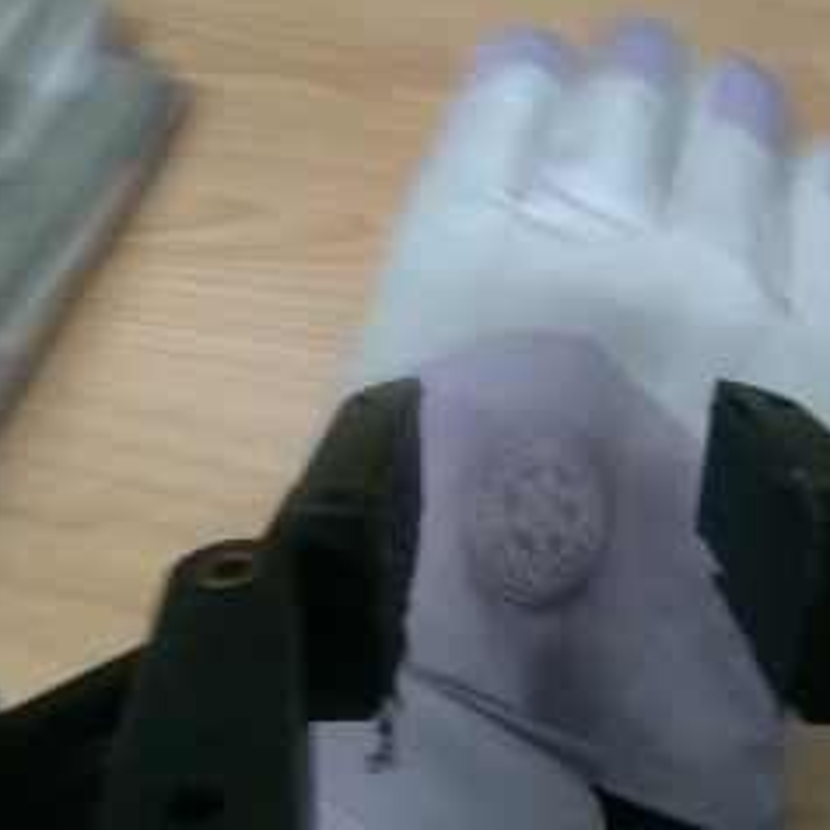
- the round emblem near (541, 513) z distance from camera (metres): 0.115
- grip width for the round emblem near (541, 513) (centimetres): 2.1
